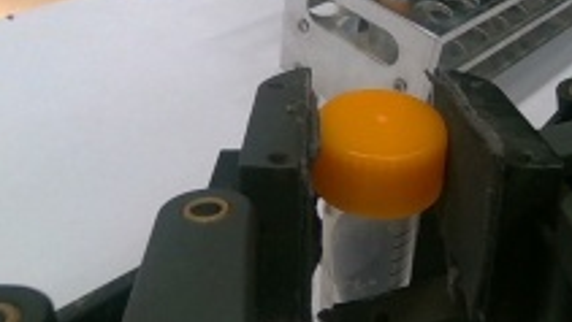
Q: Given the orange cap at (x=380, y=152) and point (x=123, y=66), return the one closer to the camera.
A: the orange cap at (x=380, y=152)
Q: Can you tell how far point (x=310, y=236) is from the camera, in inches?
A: 3.3 inches
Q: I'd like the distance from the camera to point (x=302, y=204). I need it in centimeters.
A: 8.0 centimeters
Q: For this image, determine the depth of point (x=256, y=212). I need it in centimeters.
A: 7.7 centimeters
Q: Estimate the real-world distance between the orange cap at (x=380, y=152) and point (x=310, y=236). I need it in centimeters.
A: 1.6 centimeters
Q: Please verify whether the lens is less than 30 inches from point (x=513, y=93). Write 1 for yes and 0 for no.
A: 1
